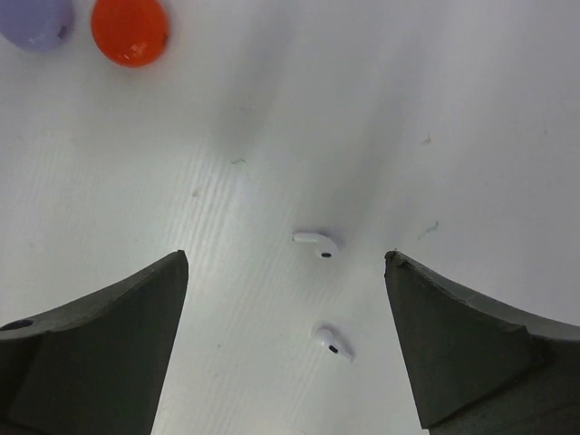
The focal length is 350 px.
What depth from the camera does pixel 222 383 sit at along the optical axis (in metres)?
0.267

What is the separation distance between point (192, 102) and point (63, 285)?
6.80 inches

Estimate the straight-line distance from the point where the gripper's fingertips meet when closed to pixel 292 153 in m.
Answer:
0.107

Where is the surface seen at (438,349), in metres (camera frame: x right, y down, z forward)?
(0.041, 0.036, 0.098)

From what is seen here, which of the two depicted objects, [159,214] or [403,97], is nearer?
[403,97]

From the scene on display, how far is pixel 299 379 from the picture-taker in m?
0.260

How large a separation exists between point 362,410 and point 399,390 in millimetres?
31

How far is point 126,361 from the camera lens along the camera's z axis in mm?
94

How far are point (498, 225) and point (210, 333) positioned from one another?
21.4cm

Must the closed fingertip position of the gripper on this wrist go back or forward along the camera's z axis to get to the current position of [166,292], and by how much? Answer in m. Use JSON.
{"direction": "back", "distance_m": 0.026}

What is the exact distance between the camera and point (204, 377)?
0.881 feet

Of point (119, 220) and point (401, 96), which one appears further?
point (119, 220)

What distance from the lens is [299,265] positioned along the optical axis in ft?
0.814

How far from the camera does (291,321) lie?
0.834 feet

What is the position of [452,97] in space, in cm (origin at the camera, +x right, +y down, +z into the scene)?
(10.3, -7.7, 22.2)

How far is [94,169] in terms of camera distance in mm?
255

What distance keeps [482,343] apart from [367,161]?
0.561 ft

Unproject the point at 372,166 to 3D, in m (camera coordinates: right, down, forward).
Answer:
(0.054, -0.035, 0.233)

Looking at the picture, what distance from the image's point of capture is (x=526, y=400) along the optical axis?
0.064m

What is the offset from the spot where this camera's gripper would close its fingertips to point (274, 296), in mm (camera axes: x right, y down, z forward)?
(-10, 39, 104)

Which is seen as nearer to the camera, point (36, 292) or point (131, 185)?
point (131, 185)

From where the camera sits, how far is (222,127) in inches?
9.49

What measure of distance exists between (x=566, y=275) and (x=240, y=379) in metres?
0.237

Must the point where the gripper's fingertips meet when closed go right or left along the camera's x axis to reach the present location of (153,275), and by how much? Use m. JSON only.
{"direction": "left", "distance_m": 0.042}

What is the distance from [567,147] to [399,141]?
0.338ft
